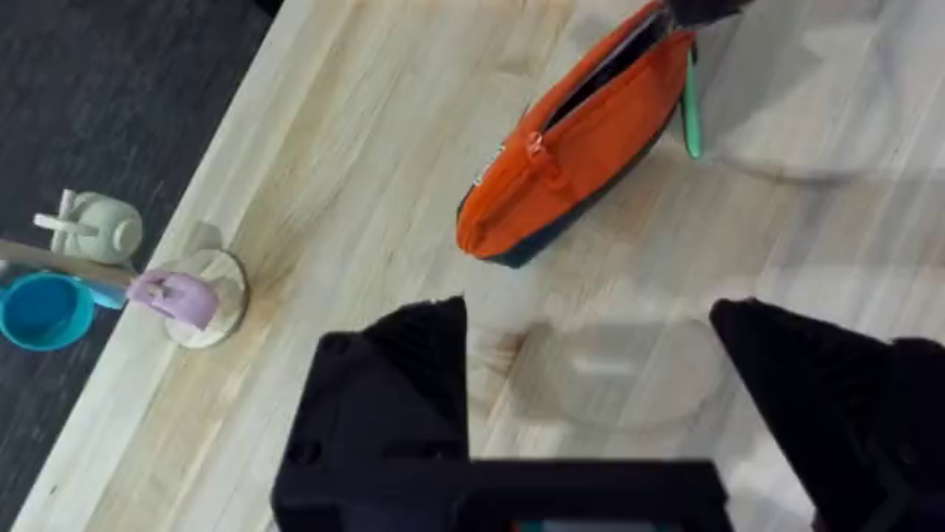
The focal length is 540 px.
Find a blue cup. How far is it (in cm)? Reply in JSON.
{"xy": [47, 303], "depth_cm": 40.1}
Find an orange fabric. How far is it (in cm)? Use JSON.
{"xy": [552, 164], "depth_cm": 37.3}
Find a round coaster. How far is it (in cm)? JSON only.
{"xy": [211, 265], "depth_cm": 54.2}
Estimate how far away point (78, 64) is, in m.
2.039
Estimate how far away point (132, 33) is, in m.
1.983
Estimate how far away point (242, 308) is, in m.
0.527
